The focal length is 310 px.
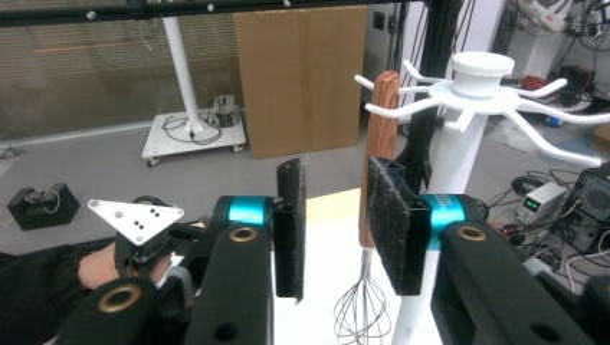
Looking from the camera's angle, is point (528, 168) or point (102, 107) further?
point (102, 107)

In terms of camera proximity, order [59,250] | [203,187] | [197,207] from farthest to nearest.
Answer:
[203,187], [197,207], [59,250]

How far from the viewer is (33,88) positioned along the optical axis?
2193 mm

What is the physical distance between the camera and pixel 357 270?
564mm

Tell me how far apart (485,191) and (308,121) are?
112.1 cm

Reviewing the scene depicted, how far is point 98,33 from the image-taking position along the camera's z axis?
6.976ft

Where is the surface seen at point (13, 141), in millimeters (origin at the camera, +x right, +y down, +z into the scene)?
(-2189, -227, 2332)

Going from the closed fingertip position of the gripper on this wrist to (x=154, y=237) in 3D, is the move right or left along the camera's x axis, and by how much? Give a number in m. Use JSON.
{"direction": "left", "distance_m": 0.193}

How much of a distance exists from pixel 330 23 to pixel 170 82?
54.62 inches

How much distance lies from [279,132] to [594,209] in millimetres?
1595

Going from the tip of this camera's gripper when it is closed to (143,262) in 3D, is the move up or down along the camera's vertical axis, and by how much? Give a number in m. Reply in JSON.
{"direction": "down", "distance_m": 0.102}

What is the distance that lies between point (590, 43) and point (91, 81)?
380.5 centimetres

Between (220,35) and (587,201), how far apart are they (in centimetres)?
232.4

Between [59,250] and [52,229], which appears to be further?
[52,229]

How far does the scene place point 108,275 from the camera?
397 mm

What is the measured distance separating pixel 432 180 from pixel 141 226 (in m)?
0.317

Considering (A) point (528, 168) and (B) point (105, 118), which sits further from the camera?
(B) point (105, 118)

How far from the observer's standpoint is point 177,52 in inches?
75.10

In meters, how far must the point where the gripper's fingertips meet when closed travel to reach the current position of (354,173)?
1.851

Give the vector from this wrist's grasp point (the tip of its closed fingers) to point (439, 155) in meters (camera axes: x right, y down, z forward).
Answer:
(0.062, -0.015, 0.053)

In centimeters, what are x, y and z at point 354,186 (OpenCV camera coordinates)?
(28.8, 8.4, 183.0)

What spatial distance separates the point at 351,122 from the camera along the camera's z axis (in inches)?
83.08

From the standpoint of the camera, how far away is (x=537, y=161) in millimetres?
1986

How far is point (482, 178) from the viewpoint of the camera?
186.2 centimetres

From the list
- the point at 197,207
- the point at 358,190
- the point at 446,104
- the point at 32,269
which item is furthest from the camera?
the point at 197,207

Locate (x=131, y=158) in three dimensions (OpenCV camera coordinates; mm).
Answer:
(-1185, -89, 2126)

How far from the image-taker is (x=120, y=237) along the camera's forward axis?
0.370m
